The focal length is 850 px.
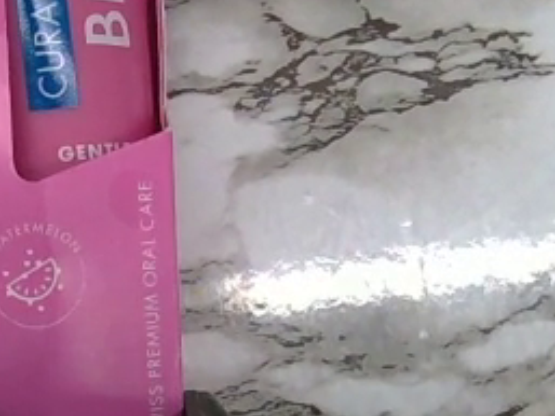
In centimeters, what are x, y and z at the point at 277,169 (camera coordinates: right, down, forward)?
(0.0, -0.8, 18.0)

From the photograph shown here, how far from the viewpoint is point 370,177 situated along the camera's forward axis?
185 millimetres

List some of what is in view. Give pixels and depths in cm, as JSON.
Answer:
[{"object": "pink carton", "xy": [57, 104], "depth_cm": 12.6}]

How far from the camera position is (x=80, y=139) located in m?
0.128

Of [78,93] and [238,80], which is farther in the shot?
[238,80]

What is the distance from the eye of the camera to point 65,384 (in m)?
0.124

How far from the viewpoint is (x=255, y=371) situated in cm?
17.1

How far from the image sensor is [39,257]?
0.403 feet

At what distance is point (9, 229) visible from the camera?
121 mm

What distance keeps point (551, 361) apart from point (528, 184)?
3.8cm

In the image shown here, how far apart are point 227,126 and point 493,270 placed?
64mm

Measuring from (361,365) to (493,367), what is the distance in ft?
0.092

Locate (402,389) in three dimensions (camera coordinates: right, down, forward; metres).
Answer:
(0.025, 0.037, 0.178)

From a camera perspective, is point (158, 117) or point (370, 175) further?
point (370, 175)

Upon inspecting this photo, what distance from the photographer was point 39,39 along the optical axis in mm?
125

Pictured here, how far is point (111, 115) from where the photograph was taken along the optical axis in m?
0.132

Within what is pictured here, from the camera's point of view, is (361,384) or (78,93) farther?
(361,384)
